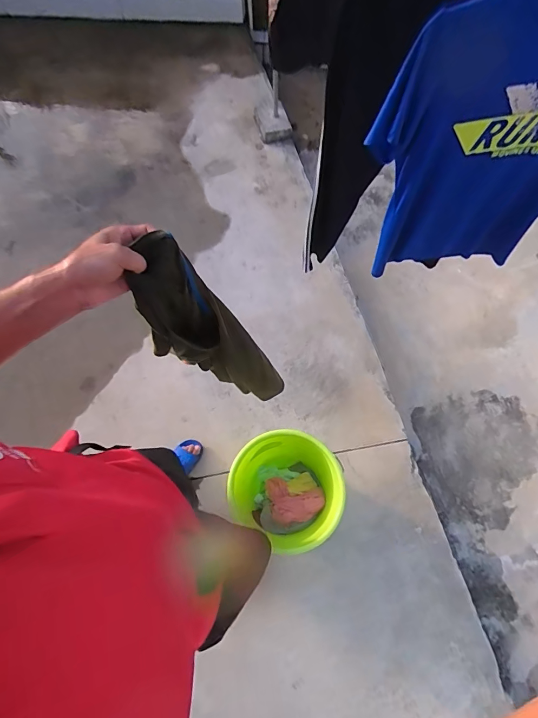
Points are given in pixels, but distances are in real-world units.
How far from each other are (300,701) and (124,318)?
60.25 inches

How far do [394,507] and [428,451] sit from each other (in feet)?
1.306

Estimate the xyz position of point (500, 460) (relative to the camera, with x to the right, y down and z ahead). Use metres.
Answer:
(1.057, 0.463, 1.768)

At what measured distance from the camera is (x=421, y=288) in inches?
75.73

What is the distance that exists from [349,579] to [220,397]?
82.7cm

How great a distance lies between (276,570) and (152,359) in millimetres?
973

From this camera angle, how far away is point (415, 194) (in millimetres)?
765

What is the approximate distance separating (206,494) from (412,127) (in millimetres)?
1342

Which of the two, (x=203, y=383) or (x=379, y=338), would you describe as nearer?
(x=203, y=383)

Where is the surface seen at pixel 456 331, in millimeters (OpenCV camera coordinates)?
(964, -143, 1994)

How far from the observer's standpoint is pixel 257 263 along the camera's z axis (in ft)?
6.113

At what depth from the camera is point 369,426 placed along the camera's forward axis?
157.6 centimetres

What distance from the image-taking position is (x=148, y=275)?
20.09 inches

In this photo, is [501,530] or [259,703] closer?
[259,703]

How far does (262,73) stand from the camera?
2248mm

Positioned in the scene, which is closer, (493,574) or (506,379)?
(493,574)

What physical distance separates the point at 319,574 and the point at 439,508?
0.634 metres

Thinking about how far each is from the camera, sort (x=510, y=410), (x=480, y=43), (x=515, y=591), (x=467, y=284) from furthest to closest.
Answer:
(x=467, y=284), (x=510, y=410), (x=515, y=591), (x=480, y=43)

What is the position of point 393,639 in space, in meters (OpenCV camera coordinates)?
(0.433, 0.973, 1.345)

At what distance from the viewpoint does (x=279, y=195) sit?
2004 mm

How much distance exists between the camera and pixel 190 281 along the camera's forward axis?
1.947 ft

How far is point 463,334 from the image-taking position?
198.9 cm

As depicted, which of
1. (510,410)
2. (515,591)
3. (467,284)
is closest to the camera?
(515,591)
